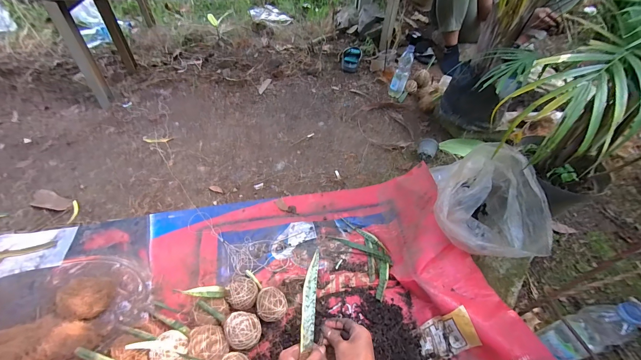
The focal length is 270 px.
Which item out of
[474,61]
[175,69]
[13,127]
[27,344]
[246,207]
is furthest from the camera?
[175,69]

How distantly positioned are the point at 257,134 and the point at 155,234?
536 millimetres

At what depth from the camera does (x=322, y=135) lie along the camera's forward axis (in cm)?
114.5

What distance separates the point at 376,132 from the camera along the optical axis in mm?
1170

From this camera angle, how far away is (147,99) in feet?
4.17

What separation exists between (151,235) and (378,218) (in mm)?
659

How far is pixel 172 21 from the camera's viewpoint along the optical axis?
183.2 centimetres

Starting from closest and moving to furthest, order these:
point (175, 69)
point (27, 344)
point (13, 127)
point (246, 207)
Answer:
point (27, 344), point (246, 207), point (13, 127), point (175, 69)

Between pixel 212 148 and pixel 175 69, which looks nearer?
pixel 212 148

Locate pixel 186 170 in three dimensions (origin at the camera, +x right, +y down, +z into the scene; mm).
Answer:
(-470, -33, 954)

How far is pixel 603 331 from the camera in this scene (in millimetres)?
502

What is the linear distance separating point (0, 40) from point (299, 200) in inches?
82.04

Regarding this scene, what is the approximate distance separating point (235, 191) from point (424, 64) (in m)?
1.35

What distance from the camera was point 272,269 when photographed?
70.4cm

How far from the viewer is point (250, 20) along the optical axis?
6.196ft

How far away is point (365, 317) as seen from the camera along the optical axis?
25.03 inches

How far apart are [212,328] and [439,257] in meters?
0.53

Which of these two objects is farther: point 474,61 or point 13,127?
point 13,127

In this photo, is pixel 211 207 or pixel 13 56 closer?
pixel 211 207

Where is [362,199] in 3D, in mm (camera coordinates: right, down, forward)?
(138, 65, 893)

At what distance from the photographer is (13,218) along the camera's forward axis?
799 mm

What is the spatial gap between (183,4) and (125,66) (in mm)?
860

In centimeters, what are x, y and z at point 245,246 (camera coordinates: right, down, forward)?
(-20.6, 18.4, 74.9)
